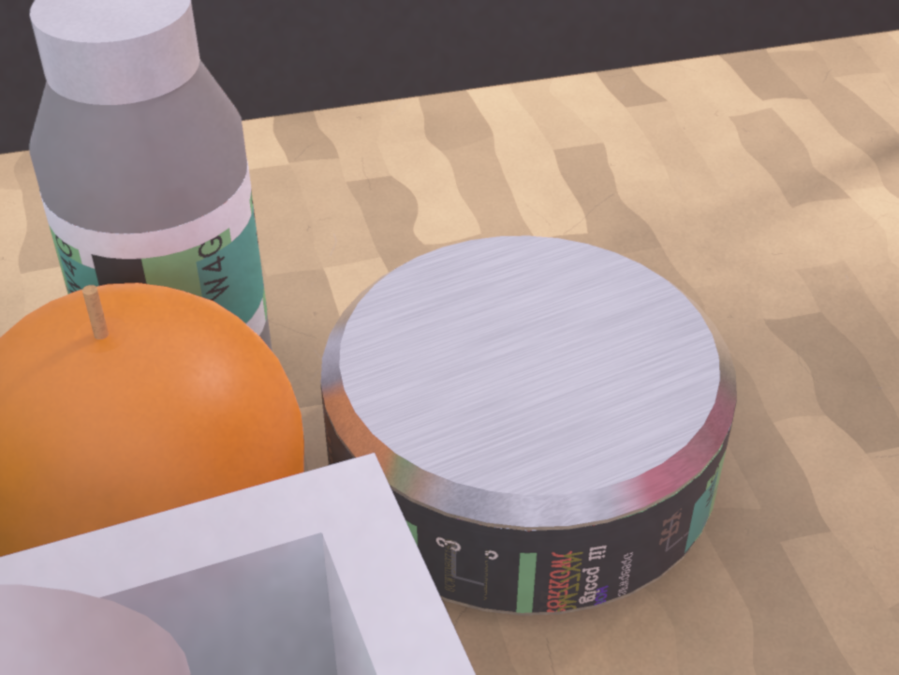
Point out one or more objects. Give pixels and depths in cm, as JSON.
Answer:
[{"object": "can", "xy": [535, 418], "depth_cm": 23.1}]

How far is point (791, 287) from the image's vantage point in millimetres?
315

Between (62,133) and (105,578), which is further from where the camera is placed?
(62,133)

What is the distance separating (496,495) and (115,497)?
6.6cm

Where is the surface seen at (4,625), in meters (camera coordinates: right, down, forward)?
(-0.040, 0.026, 0.109)

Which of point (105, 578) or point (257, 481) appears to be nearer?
point (105, 578)

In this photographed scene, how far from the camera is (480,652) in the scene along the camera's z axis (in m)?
0.23

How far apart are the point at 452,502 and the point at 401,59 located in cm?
37.3

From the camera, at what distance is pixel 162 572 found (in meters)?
0.15

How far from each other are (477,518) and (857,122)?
0.731 feet

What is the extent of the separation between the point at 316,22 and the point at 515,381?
33.7cm

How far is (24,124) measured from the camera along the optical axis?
0.53 meters

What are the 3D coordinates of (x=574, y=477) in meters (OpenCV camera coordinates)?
(0.023, 0.026, 0.220)

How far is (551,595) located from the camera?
0.23m

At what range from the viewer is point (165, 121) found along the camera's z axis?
232 mm

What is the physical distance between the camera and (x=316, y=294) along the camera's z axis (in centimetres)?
31.3

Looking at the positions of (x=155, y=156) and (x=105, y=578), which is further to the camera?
(x=155, y=156)

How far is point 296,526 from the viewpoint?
0.526 ft
